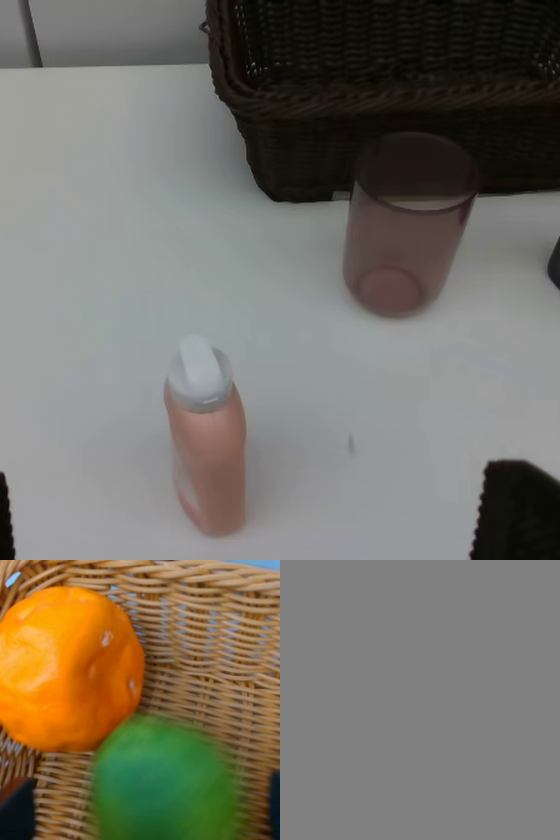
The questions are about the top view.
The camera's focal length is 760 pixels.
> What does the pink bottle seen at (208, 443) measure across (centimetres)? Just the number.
3.4
